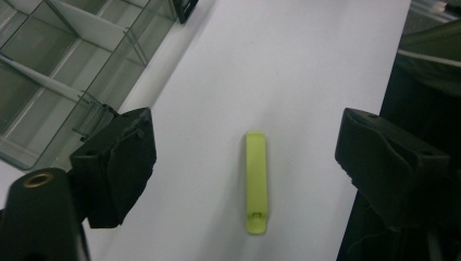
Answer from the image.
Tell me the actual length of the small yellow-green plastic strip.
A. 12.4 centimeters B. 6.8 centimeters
B. 6.8 centimeters
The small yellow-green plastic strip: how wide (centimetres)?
1.4 centimeters.
